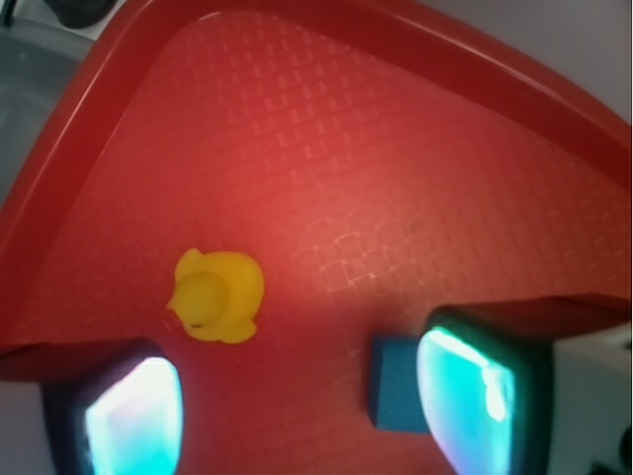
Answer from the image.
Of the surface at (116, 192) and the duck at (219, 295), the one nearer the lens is the duck at (219, 295).
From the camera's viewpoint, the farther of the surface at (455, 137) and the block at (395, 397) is the surface at (455, 137).
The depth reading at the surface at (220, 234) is 0.13 m.
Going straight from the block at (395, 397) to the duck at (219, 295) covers 0.07 m.
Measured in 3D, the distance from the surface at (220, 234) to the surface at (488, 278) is 0.10 m.
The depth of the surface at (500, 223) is 0.13 m.
